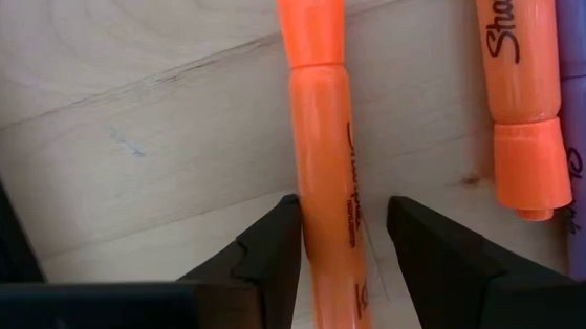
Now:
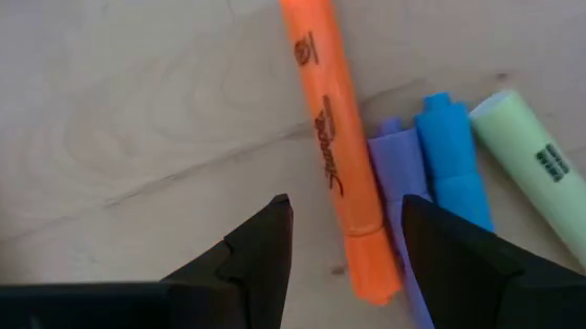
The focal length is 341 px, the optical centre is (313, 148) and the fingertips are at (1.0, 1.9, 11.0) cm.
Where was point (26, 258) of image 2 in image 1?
[48, 145]
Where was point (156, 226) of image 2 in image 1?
[235, 109]
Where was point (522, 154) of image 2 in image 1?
out of view
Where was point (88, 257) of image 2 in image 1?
[133, 146]
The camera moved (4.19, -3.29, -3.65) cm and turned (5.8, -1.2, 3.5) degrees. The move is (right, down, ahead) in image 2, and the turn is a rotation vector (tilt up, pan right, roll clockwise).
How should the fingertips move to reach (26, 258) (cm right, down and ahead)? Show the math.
In image 1: (48, 145)
Lens distortion: small
Without the rotation = (48, 145) rotated by (-5.8, 1.2, -3.5) degrees = (59, 195)
Disparity in y = 195 − 258 = -63 px
Pixels from centre = 195 − 148 = 47 px
Depth = (focal length × move down − pixels from centre × move ahead) / disparity = (341 × (-3.29) − 47 × (-3.65)) / (-63) = (-1121.89 − (-171.55)) / (-63) = -950.34 / (-63) = 15.1 cm
Right of the camera ≈ -12.9 cm
Down from the camera ≈ 4.9 cm
From the fingertips = (right, down, depth) − fingertips = (-12.9, 4.9, 15.1) − (1.0, 1.9, 11.0) = (-13.9, 3.0, 4.1) cm
Between the fingers? no
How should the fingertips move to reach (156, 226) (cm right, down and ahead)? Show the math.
In image 1: (235, 109)
Lens distortion: small
Without the rotation = (235, 109) rotated by (-5.8, 1.2, -3.5) degrees = (242, 148)
Disparity in x = 242 − 156 = 86 px
Pixels from centre = 242 − 313 = -71 px
Depth = (focal length × move right − pixels from centre × move ahead) / disparity = (341 × 4.19 − (-71) × (-3.65)) / 86 = (1428.79 − 259.15) / 86 = 1169.64 / 86 = 13.6 cm
Right of the camera = (x − centre x) × depth / focal length = (156 − 313) × 13.6 / 341 = -6.3 cm
Down from the camera = (y − centre y) × depth / focal length = (226 − 148) × 13.6 / 341 = 3.1 cm
From the fingertips = (right, down, depth) − fingertips = (-6.3, 3.1, 13.6) − (1.0, 1.9, 11.0) = (-7.3, 1.2, 2.6) cm
Between the fingers? no
